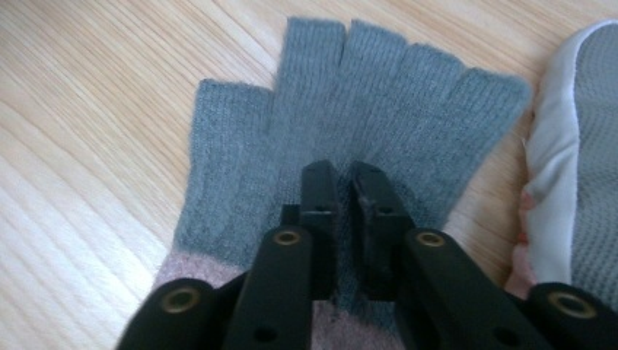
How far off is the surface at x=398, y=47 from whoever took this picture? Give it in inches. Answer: 4.3
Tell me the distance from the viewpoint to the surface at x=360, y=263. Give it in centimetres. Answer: 8.1
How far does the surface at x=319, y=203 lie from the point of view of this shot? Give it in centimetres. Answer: 7.7
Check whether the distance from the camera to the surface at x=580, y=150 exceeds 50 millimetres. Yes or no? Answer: Yes.
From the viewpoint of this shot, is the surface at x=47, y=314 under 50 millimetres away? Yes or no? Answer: No.
